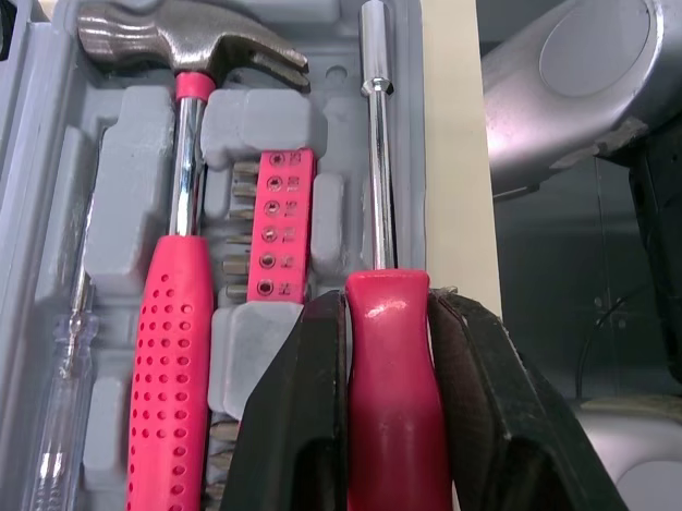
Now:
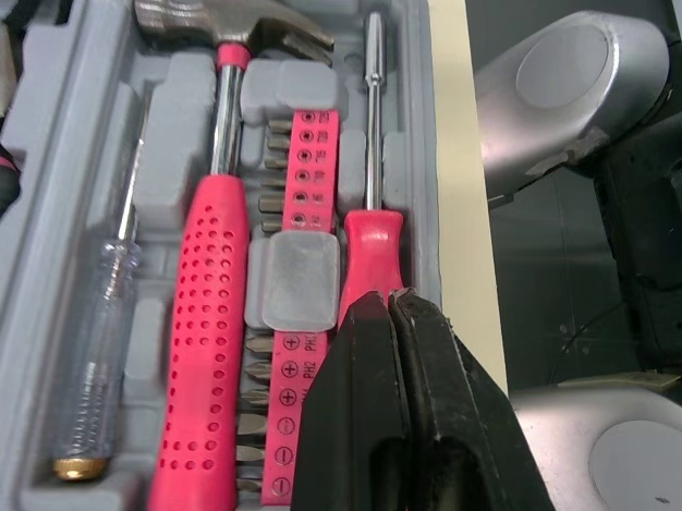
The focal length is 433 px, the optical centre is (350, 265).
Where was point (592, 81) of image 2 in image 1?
[629, 63]
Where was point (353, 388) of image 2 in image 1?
on the gripper
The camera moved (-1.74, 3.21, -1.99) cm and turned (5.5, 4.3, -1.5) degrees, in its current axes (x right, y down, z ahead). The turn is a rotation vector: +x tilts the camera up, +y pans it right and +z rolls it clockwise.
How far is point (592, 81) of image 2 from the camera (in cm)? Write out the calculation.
Same point in image 1: (629, 63)
Lens distortion: small
Corrected for the turn = (629, 63) rotated by (-5.5, -4.3, 1.5) degrees = (580, 125)
Shift in y = 125 − 81 = 44 px
Pixels from centre = 125 − 265 = -140 px
Depth = (focal length × move down − pixels from centre × move ahead) / shift = (433 × 3.21 − (-140) × (-1.99)) / 44 = (1389.93 − 278.6) / 44 = 1111.33 / 44 = 25.3 cm
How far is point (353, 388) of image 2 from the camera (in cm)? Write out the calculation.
Same point in image 1: it moves with the camera, so can't triangulate
Depth ≈ 6.2 cm
